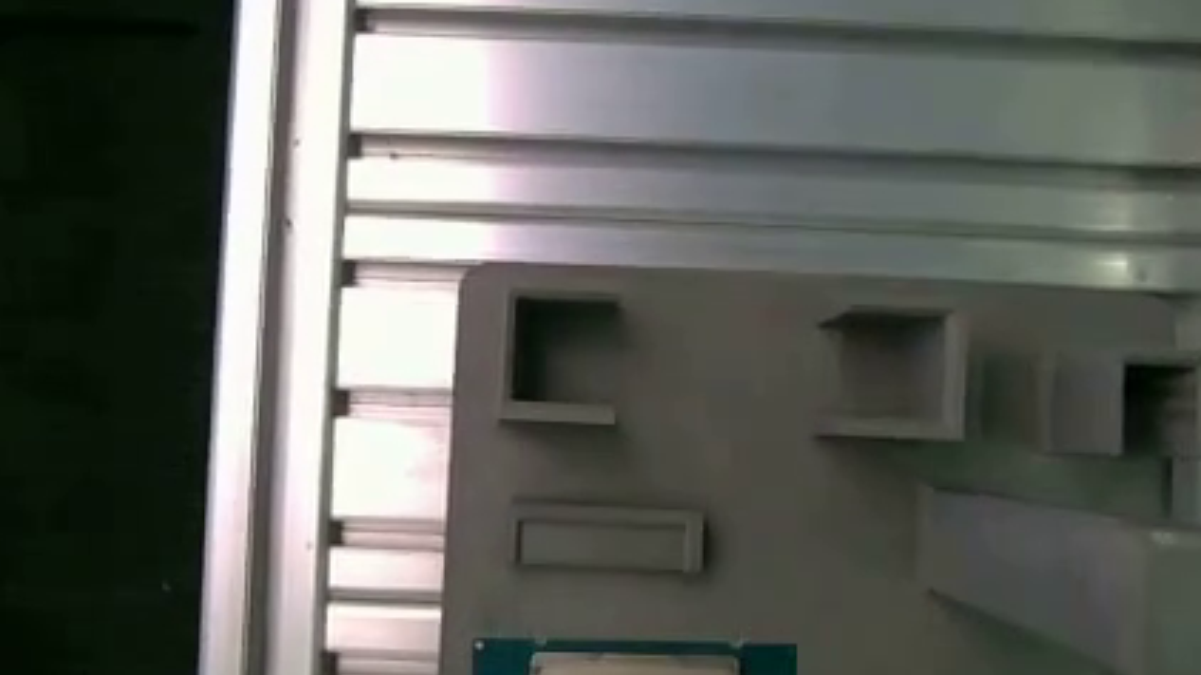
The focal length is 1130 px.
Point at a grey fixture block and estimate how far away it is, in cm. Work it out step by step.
Pixel: (1168, 605)
Endpoints: (1088, 660), (1110, 516)
Size in pixels = √((1110 − 1088)² + (660 − 516)²) = 146 px
Physical size ≈ 2.8 cm
Depth = focal length × physical size / size in pixels = 1130 × 2.8 / 146 = 21.7 cm
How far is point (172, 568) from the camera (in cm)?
118.3
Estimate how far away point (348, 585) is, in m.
0.346
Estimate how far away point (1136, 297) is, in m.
0.344
